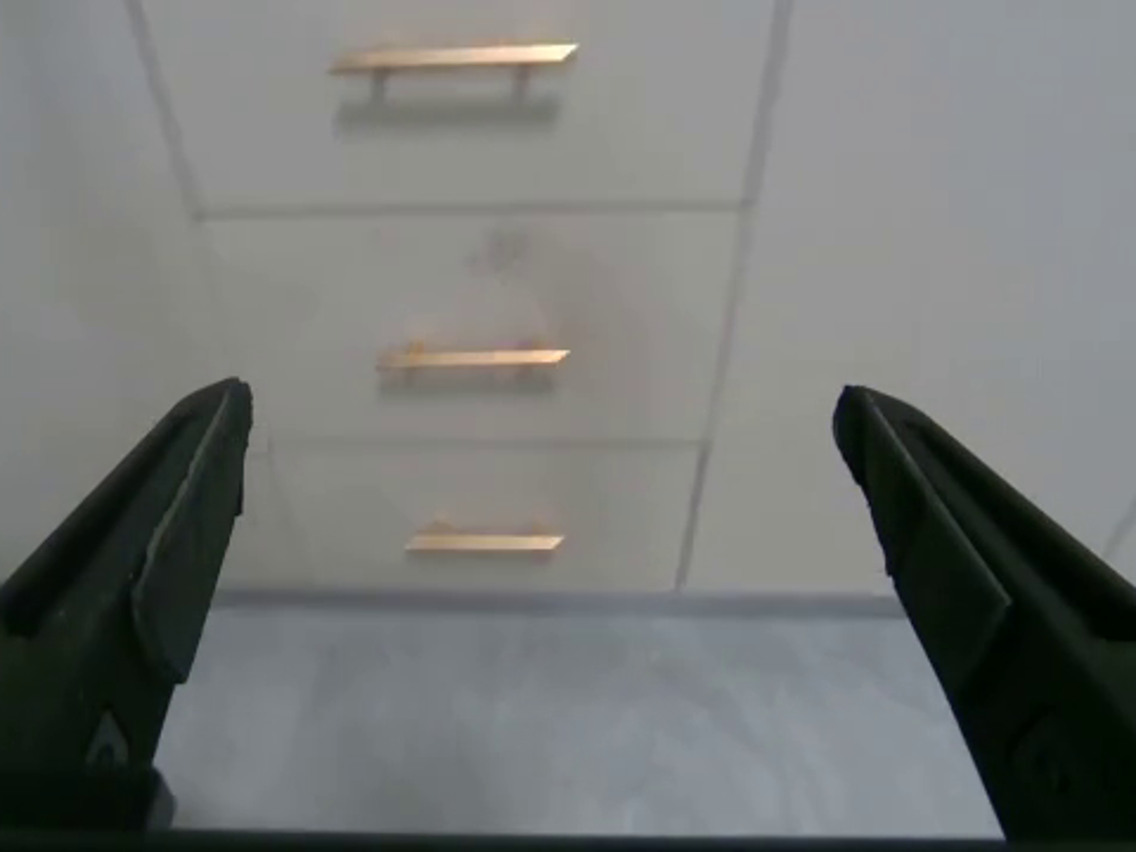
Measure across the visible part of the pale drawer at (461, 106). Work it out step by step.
Physical size ≈ 39.7 cm
Opposite edges: (173, 106), (753, 106)
Apparent size = 753 - 173 = 580 px
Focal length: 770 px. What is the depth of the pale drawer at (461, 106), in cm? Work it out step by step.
Distance = focal length × physical size / apparent size = 770 × 39.7 / 580 = 52.7 cm
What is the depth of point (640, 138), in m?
0.536
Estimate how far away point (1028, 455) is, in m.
0.719
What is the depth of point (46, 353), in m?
0.688
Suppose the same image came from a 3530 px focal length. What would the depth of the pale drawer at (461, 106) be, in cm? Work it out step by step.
Distance = focal length × physical size / apparent size = 3530 × 39.7 / 580 = 241.6 cm
